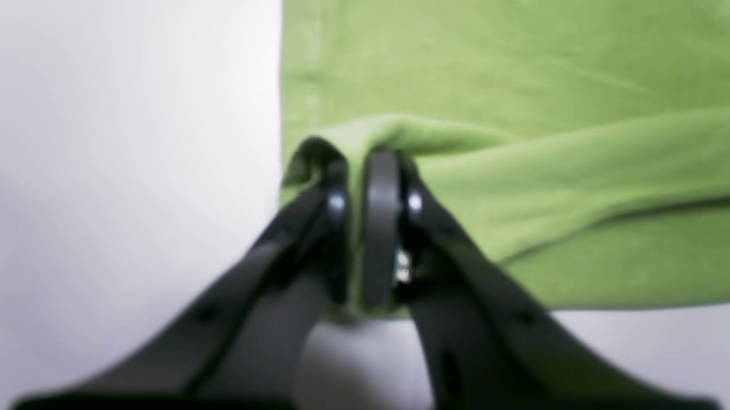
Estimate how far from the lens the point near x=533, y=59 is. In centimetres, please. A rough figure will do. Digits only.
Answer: 19
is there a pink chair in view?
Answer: No, no pink chair.
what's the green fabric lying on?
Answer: The green fabric is on a plain white surface.
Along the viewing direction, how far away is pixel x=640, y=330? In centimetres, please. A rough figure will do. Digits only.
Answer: 19
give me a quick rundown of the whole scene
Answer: A piece of green fabric lies on a plain white surface, with some folds in it. Dark gripper fingers reach in from the bottom and meet at a bunched-up part of the fabric. The picture is fairly blurry.
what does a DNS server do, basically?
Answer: It translates domain names into IP addresses so computers can find each other.
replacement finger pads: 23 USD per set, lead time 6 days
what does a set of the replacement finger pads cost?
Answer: A set of replacement finger pads costs 23 USD.
